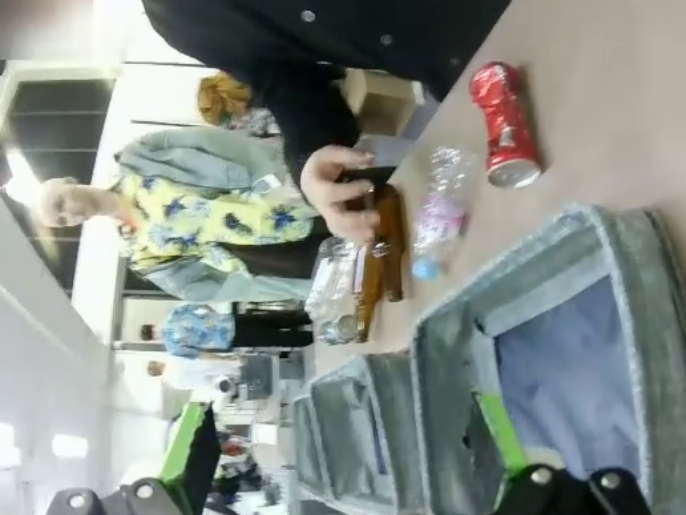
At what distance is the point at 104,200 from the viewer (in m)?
1.295

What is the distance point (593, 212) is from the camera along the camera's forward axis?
0.270 m

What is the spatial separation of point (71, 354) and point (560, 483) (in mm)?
4751

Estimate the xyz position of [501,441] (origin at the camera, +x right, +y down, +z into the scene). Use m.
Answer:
(0.039, 0.044, 0.107)

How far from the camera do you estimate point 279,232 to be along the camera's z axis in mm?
1314

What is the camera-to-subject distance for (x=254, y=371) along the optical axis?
2419mm

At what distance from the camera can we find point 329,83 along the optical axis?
2.249 feet

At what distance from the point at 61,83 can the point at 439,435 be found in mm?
4615

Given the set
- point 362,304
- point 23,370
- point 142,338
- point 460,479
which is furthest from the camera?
point 142,338

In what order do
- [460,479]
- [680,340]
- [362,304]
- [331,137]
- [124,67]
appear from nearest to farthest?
[680,340] → [460,479] → [331,137] → [362,304] → [124,67]

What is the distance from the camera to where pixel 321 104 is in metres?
0.662

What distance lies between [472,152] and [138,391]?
17.677 ft

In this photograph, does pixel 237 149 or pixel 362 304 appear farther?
pixel 237 149

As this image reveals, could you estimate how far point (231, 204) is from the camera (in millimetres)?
1266

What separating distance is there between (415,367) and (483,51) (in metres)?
0.385

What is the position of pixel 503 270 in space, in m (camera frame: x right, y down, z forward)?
(0.131, 0.011, 0.380)

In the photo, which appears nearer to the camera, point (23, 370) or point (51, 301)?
point (23, 370)

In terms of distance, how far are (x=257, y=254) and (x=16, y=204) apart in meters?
2.789

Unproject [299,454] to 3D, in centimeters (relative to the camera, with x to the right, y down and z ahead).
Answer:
(-10.3, 47.6, 109.4)

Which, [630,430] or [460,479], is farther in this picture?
[460,479]

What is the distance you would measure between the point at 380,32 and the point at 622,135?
330mm

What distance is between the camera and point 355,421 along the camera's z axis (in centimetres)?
82.1

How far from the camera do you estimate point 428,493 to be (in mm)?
441
